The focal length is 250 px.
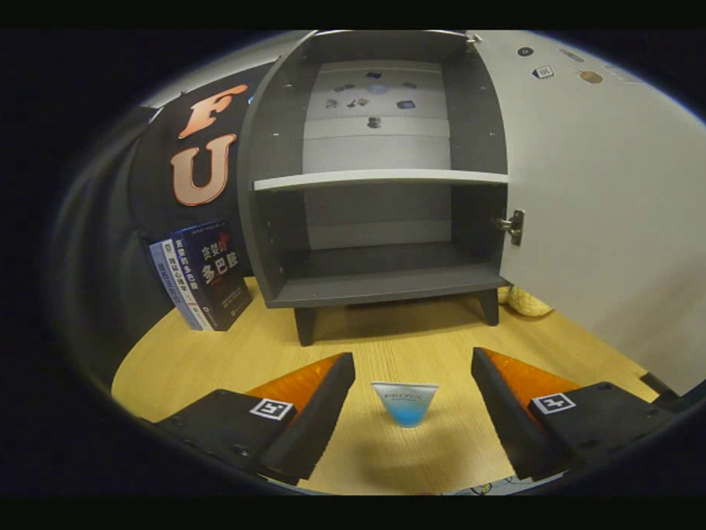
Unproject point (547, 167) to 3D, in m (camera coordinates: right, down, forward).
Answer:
(0.220, -0.140, 0.207)

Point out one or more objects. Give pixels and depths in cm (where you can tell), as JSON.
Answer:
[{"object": "cabinet", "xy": [375, 277], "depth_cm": 41.8}, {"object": "wooden table", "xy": [405, 347], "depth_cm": 37.9}, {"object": "small blue-and-white packet", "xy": [405, 403]}]

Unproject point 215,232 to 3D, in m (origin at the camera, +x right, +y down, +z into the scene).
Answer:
(-0.326, -0.087, 0.514)

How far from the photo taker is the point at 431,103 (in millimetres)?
532

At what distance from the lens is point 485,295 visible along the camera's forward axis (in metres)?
0.39

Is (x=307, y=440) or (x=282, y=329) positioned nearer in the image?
(x=307, y=440)

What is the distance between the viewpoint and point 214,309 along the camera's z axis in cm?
48.4

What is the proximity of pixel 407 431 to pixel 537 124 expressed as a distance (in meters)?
0.46

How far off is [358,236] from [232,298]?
36.3 cm

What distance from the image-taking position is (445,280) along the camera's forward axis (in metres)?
0.38

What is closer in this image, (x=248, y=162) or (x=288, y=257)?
(x=248, y=162)

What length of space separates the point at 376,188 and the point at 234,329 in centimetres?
50.2

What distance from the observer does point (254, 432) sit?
6.0 centimetres

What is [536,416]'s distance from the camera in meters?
0.05

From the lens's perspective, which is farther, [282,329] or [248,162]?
[282,329]

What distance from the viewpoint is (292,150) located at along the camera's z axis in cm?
48.1

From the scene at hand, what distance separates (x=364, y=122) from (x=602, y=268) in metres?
0.64

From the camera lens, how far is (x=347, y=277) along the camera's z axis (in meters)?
0.43
